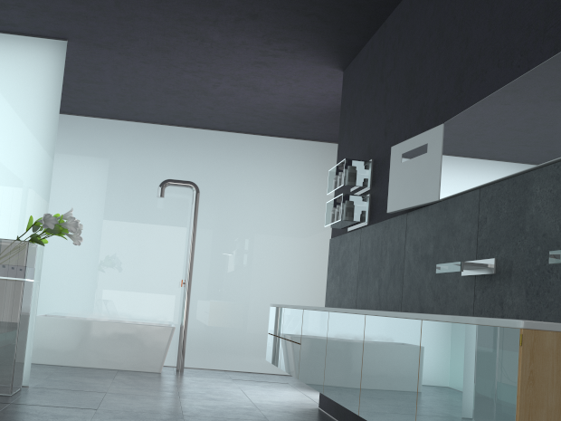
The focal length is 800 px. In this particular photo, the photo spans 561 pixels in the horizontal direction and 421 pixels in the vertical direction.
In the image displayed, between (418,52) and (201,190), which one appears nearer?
(418,52)

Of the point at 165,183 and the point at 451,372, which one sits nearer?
the point at 451,372

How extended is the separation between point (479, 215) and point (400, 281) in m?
1.53

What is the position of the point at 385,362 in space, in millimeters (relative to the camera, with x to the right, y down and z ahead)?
(502, 726, 3843)

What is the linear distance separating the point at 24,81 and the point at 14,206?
1375mm

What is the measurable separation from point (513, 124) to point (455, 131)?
0.89m

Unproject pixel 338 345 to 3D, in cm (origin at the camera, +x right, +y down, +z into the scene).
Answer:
(35, 81, 485)

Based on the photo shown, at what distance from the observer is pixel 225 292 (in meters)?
12.6

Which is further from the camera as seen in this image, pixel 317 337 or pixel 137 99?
pixel 137 99

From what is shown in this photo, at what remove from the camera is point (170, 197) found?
497 inches

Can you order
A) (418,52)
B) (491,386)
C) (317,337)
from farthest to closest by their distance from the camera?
1. (418,52)
2. (317,337)
3. (491,386)

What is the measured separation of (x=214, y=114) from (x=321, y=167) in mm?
2162

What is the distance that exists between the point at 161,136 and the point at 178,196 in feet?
3.25

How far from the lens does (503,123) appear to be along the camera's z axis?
452cm

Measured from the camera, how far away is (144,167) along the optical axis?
41.4 feet

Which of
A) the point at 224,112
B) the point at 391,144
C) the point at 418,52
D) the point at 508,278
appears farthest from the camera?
the point at 224,112

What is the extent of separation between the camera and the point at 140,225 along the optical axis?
12495 mm

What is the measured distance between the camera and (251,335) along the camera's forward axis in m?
12.6

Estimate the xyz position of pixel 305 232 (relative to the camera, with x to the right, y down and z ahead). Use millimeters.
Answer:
(396, 349, 12880)

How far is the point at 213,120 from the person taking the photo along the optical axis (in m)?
12.2

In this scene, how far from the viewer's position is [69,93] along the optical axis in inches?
442

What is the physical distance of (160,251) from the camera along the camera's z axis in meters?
12.5

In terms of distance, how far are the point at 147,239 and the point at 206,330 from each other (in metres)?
1.70
